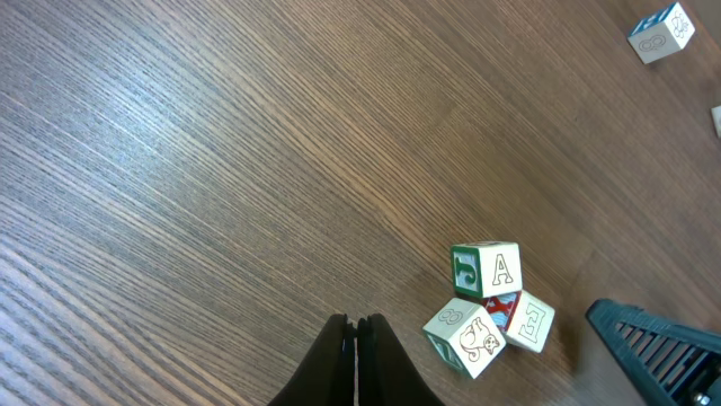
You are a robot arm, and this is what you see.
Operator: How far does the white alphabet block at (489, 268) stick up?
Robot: 31 millimetres
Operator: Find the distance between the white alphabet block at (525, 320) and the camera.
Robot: 222 millimetres
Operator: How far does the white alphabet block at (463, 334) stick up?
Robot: 31 millimetres
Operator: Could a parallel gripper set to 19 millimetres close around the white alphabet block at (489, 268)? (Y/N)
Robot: N
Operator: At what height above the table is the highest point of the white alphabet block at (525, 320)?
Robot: 30 millimetres
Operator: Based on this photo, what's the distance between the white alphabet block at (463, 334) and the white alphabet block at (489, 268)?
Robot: 41 millimetres
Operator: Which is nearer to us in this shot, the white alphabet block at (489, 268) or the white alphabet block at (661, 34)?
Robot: the white alphabet block at (489, 268)
